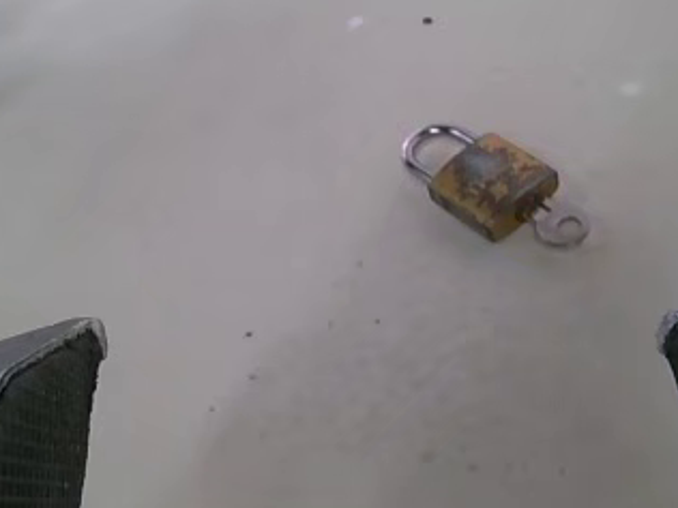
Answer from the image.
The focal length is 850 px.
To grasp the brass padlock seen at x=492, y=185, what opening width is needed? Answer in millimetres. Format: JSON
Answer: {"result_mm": 24}
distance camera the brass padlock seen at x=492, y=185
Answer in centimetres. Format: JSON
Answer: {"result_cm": 20.6}
